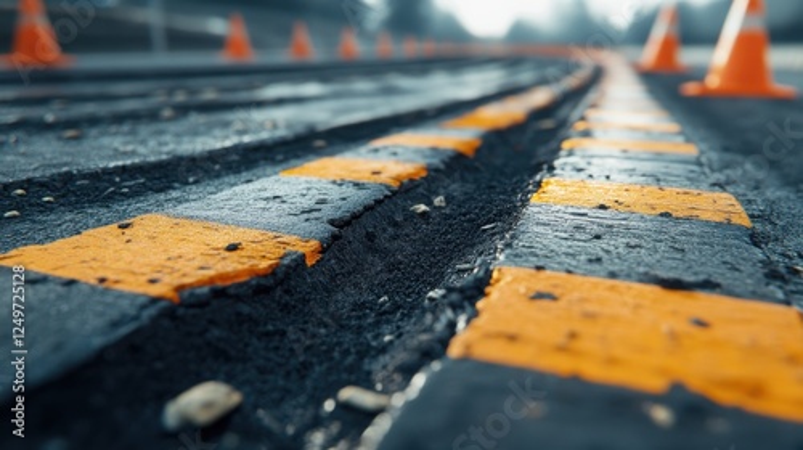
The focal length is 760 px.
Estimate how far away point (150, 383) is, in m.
0.514
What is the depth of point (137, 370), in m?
0.517
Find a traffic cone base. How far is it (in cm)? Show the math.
Position in the image: (737, 90)
Edge pixels: (681, 89), (795, 92)
Size in the image = √((795 − 681)² + (92 − 89)²) = 114 px
Actual size ≈ 32.8 cm
Distance from the camera = focal length × actual size / size in the image = 760 × 32.8 / 114 = 218.7 cm
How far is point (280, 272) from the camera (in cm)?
63.5
